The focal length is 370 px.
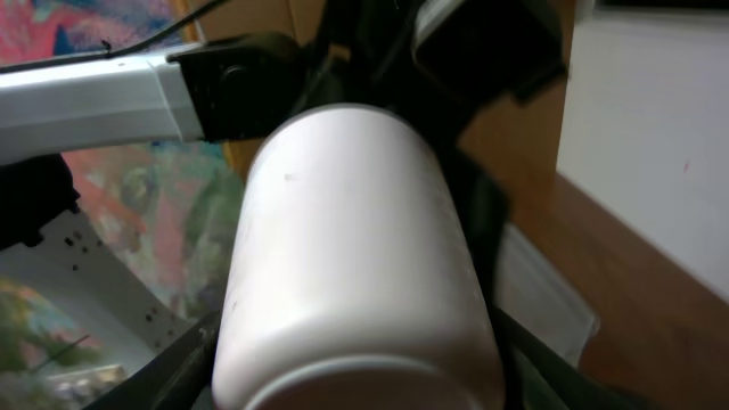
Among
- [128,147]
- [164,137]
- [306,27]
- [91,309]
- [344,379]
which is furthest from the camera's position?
[128,147]

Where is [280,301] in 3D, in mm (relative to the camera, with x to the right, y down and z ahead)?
(-15, 19, 71)

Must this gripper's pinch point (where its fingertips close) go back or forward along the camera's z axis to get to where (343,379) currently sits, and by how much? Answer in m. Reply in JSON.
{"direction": "back", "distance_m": 0.028}

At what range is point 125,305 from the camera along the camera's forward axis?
1.186ft

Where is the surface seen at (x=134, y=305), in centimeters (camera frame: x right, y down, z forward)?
(-22.9, 10.4, 37.2)

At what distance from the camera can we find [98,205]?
935mm

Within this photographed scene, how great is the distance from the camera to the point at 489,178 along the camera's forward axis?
17.1cm

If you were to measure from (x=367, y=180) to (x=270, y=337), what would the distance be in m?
0.044

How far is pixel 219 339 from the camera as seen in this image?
0.252 ft

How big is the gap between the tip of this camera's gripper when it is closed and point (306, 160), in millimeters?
49

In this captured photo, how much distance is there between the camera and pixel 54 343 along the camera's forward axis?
1.170 meters

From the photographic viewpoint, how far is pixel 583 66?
799 millimetres

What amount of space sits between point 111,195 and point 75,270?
2.352 ft

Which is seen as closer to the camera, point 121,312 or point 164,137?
point 164,137

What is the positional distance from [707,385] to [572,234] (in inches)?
13.04

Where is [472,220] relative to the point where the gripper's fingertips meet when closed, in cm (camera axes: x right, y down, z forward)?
(4.8, -2.7, 6.6)

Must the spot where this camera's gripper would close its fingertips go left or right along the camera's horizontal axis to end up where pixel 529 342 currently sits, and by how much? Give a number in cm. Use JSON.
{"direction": "right", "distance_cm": 3.4}

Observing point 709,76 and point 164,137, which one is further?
point 709,76

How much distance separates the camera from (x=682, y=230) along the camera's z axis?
61.5 centimetres

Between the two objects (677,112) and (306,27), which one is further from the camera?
(306,27)

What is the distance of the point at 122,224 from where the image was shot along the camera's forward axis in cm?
97.1

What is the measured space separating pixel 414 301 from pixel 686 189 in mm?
739

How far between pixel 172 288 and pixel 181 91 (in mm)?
1044

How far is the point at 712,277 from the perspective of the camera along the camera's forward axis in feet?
1.889

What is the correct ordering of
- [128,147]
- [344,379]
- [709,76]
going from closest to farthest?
[344,379]
[709,76]
[128,147]

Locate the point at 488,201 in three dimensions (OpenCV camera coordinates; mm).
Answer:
(56, -1, 163)

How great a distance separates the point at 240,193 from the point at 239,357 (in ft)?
3.092
